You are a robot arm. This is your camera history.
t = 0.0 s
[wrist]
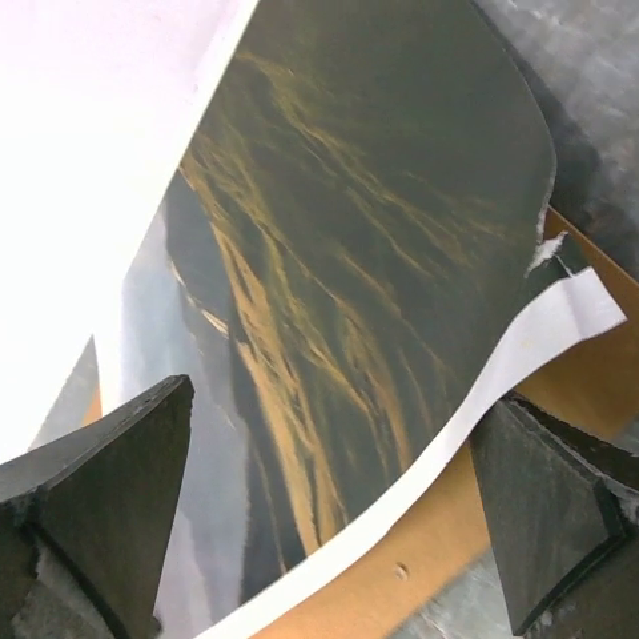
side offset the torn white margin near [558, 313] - right by 6 centimetres
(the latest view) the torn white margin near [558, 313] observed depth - 15 centimetres
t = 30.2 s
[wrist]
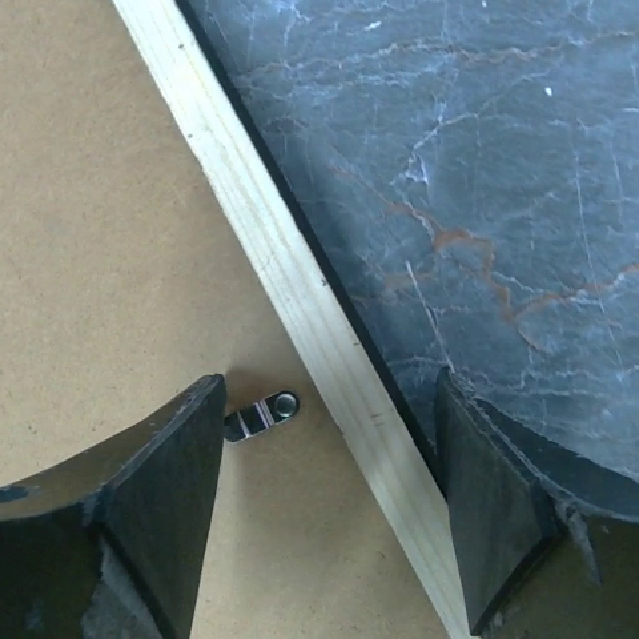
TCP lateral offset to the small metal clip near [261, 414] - left by 2 centimetres
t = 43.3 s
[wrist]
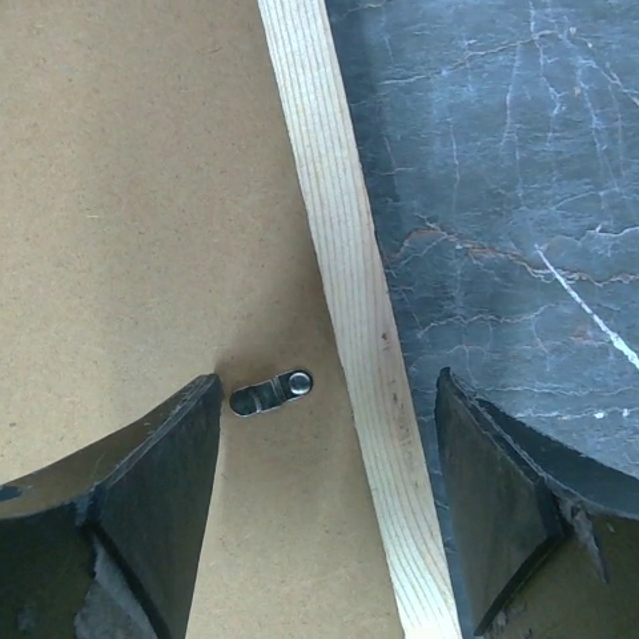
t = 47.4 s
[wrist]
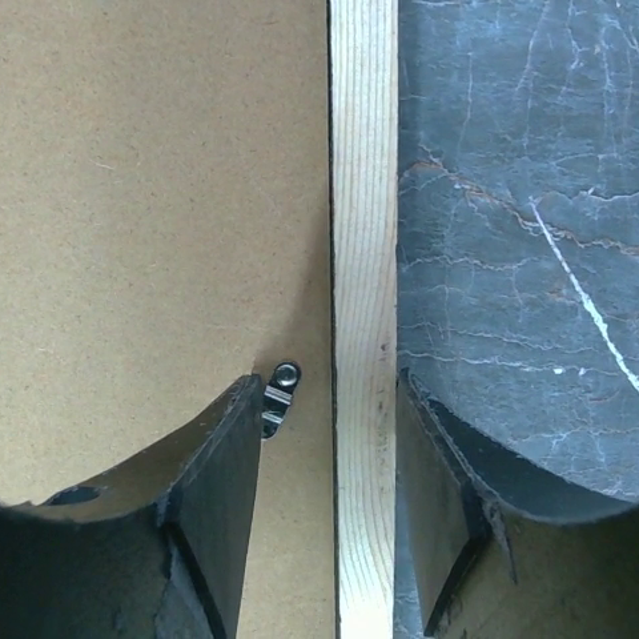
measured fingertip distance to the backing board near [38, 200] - 9 centimetres
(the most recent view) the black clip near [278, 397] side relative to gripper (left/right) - left
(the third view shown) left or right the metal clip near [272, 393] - left
